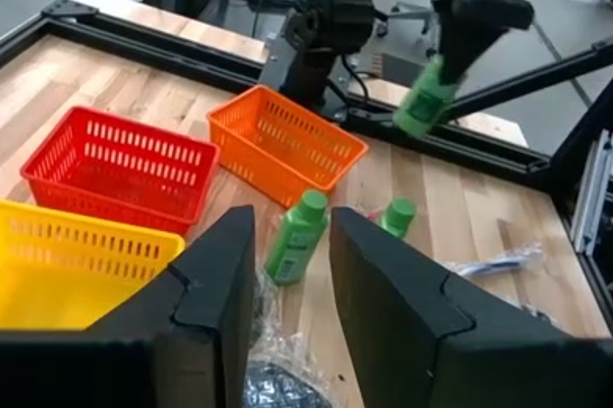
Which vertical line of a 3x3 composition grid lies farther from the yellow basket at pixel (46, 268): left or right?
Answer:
right
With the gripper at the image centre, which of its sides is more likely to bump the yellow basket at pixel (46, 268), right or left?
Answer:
left
